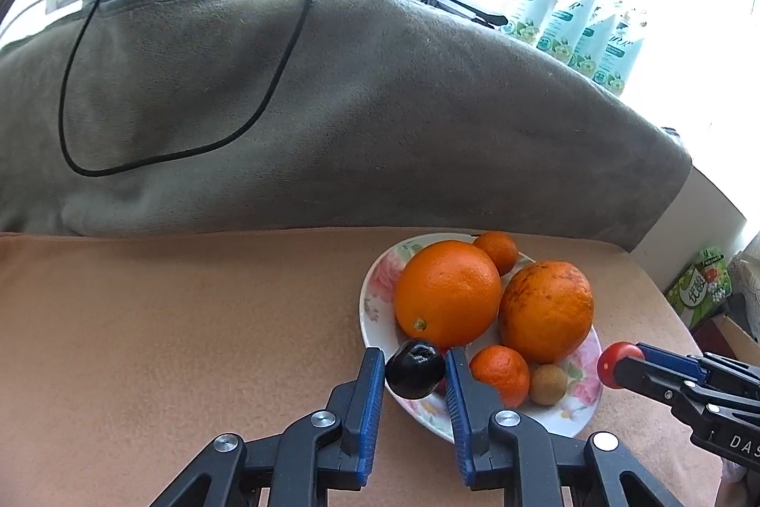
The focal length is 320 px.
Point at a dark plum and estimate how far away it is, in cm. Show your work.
Position in the image: (414, 368)
Opposite edges: (394, 394), (437, 346)
Size in the image = √((437 − 394)² + (394 − 346)²) = 64 px
Physical size ≈ 2.4 cm
Depth = focal length × physical size / size in the image = 320 × 2.4 / 64 = 12.0 cm
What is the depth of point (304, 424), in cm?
7.3
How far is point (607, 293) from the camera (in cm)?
31.7
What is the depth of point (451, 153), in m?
0.22
